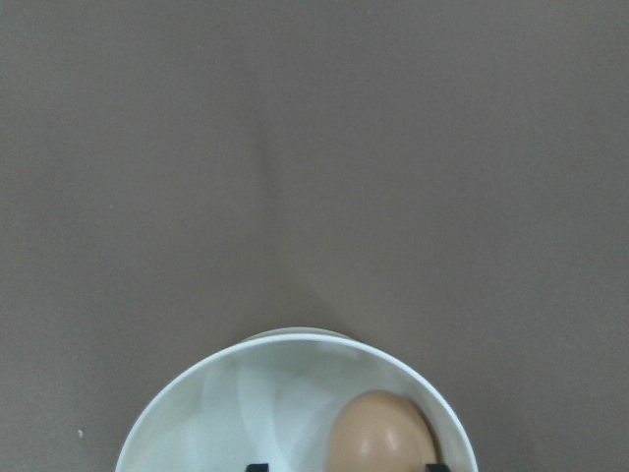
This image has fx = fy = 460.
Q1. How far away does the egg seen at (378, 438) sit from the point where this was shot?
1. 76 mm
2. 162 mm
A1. 2

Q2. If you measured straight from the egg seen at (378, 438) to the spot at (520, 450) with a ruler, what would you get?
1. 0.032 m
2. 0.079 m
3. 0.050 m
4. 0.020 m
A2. 2

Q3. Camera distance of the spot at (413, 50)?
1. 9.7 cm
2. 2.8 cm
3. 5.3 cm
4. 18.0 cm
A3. 4

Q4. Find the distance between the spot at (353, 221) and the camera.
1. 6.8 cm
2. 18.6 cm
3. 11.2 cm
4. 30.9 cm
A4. 2

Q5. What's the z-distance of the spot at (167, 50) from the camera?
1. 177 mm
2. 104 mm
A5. 1

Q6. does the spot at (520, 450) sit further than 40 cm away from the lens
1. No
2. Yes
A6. 1

